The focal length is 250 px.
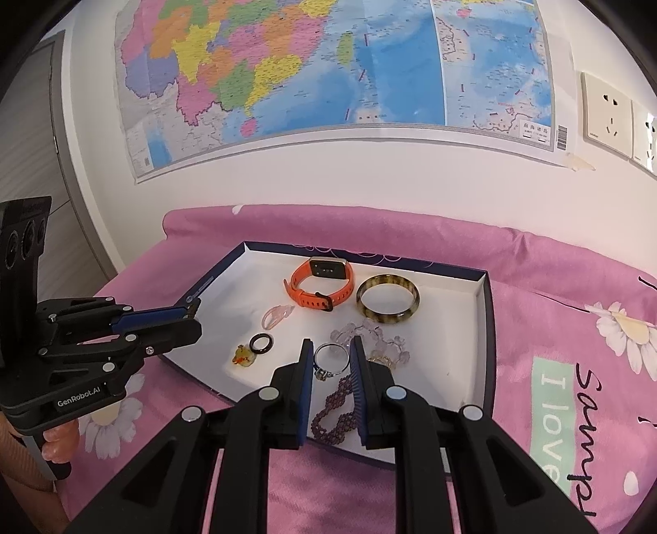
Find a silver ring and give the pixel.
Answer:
(331, 357)

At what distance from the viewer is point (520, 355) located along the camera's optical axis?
167mm

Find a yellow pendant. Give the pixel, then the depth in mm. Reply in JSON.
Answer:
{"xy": [244, 357], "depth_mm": 200}

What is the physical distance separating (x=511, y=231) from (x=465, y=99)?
6.45 inches

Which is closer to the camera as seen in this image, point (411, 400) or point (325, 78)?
point (411, 400)

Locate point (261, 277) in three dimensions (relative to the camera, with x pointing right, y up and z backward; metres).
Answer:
(-0.084, 0.009, -0.302)

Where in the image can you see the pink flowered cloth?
[575,329]

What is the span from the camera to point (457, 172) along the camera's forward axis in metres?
0.247

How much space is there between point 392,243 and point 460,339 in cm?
15.9

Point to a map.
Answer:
(329, 62)

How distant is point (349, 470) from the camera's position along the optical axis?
130mm

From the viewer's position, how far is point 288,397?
0.081 m

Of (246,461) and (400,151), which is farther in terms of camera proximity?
(400,151)

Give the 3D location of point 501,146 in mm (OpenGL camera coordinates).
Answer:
(192, 153, -201)

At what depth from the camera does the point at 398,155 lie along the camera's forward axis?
0.876 feet

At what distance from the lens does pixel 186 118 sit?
34.4 cm

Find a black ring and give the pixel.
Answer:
[262, 343]

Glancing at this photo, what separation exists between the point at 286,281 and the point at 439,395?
0.186 meters

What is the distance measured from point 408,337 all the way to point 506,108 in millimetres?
267

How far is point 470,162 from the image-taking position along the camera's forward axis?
0.231 metres

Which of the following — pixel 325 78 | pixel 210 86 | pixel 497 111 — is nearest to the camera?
pixel 497 111

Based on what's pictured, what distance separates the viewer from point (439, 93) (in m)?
0.197
